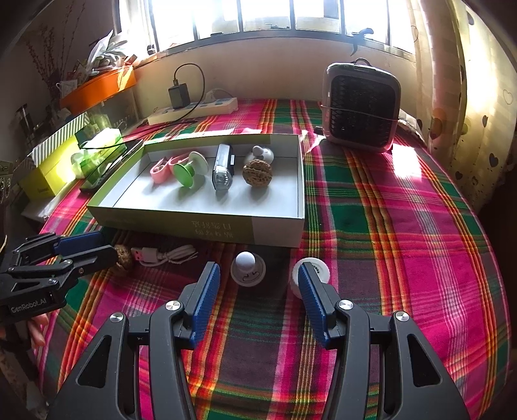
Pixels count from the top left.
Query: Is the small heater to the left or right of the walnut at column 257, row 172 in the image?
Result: right
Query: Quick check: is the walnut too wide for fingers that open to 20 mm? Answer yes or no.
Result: yes
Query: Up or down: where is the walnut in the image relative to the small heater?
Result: down
